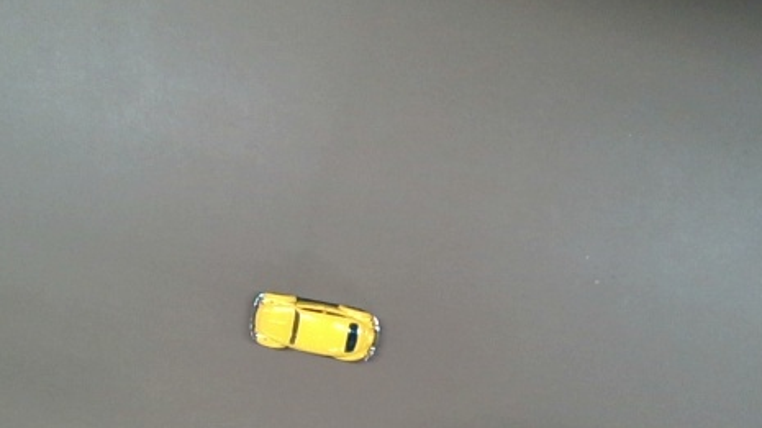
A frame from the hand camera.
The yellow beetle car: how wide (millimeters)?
~44 mm

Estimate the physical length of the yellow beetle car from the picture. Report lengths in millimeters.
~109 mm

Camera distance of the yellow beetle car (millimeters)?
~545 mm

